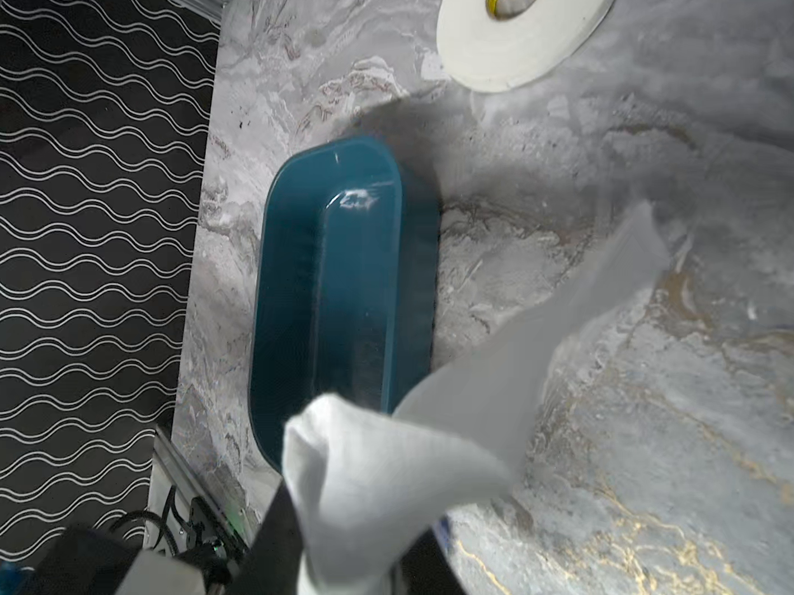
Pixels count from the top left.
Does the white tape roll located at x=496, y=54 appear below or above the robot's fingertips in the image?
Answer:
In the image, the white tape roll located at x=496, y=54 is above the robot's fingertips.
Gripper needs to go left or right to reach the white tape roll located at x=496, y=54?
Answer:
Confirmed: right.
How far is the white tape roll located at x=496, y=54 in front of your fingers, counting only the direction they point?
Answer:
Around 22.5 cm to go.
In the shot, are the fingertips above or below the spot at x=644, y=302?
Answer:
In the shot, the fingertips are below the spot at x=644, y=302.
